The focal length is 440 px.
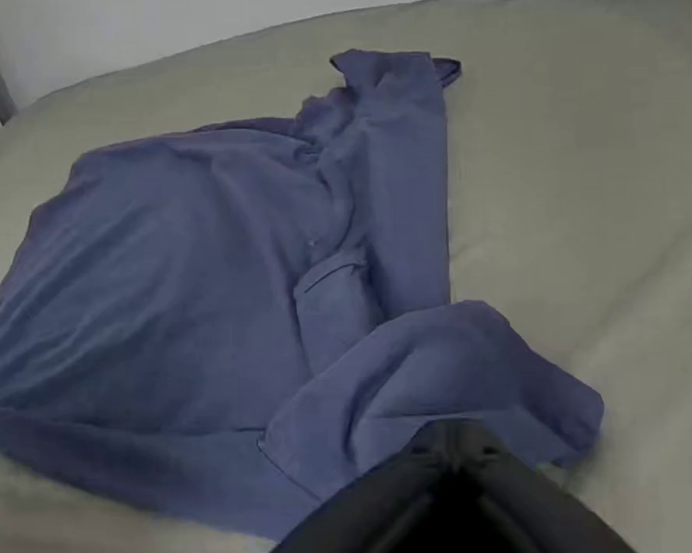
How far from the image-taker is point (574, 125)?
36.9 centimetres

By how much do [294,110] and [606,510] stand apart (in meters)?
0.523

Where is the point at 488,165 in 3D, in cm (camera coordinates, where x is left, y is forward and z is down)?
(-12.2, 36.0, -9.6)

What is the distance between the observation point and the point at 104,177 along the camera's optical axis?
49.5 centimetres

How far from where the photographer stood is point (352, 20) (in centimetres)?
84.2

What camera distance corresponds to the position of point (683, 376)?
195mm

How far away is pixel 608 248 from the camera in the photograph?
0.879 feet

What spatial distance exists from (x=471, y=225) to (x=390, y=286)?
8.2cm

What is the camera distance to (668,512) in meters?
0.156

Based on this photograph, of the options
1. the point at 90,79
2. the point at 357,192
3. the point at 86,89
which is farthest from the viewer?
the point at 90,79

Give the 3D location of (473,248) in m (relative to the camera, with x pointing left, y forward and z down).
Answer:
(-0.089, 0.303, -0.019)

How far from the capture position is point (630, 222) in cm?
27.5

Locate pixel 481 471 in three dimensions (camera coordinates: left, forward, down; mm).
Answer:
(-25, 83, 41)

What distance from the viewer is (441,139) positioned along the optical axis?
0.383 meters

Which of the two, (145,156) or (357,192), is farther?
(145,156)

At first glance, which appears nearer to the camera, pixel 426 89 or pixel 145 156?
pixel 426 89

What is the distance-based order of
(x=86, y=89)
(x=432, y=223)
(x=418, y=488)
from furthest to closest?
(x=86, y=89)
(x=432, y=223)
(x=418, y=488)

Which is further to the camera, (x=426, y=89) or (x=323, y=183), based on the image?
(x=426, y=89)

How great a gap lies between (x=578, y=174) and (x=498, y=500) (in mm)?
325

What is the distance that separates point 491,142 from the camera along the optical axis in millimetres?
384

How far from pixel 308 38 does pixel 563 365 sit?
80.8 cm

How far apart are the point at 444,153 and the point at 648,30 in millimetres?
484

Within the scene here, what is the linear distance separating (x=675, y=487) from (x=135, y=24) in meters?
1.435
